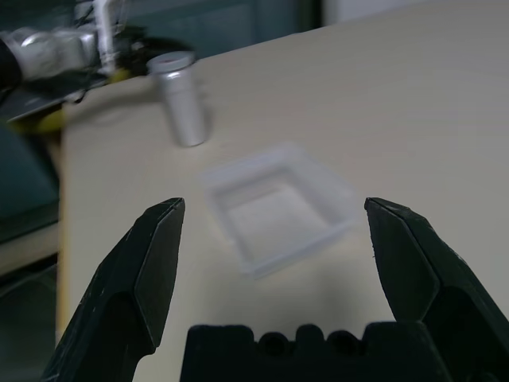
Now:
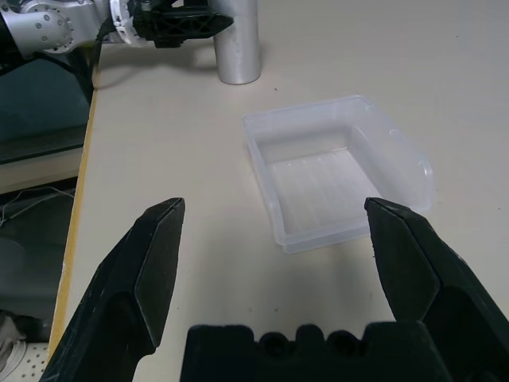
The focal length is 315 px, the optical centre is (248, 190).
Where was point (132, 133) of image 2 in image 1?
[105, 204]
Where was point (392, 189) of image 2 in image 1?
[330, 211]
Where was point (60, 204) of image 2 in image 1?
[29, 289]
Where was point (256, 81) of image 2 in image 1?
[206, 142]
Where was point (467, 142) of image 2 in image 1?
[382, 162]
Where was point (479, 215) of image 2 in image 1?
hidden
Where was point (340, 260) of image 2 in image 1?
[296, 275]
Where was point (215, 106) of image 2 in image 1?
[175, 167]
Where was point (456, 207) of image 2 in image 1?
hidden
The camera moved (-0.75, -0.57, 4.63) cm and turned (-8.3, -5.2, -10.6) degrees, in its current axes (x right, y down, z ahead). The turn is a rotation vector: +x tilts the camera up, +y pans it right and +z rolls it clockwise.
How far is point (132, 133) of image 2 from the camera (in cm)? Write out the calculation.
In image 1: (105, 204)
Lens distortion: small
With the camera's turn undone = (105, 204) rotated by (8.3, 5.2, 10.6) degrees = (141, 135)
Parallax in x = 141 - 132 = 9 px, too small to triangulate
Depth by eye ≈ 30.6 cm
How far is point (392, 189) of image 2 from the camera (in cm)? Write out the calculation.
In image 1: (330, 211)
Lens distortion: small
With the camera's turn undone = (330, 211) rotated by (8.3, 5.2, 10.6) degrees = (360, 183)
Parallax in x = 360 - 392 = -32 px
Pixels from centre = 360 - 248 = 112 px
Depth = (focal length · move right - pixels from centre · move ahead) / parallax = (315 · (-0.75) - 112 · 4.63) / (-32) = (-236.25 - 518.56) / (-32) = -754.81 / (-32) = 23.6 cm
